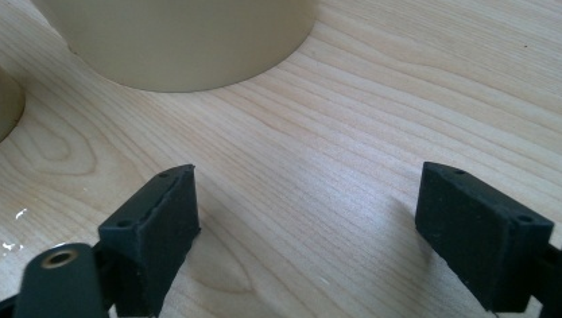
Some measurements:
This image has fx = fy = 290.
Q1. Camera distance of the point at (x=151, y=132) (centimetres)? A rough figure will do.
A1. About 12 centimetres.

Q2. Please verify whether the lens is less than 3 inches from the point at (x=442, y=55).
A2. No.

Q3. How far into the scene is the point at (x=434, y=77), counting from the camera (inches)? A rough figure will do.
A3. About 5 inches.

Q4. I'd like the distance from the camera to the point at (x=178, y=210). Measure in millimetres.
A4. It's about 77 millimetres away.

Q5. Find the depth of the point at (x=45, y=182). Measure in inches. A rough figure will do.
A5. Roughly 4 inches.

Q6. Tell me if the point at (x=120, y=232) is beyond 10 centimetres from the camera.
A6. No.

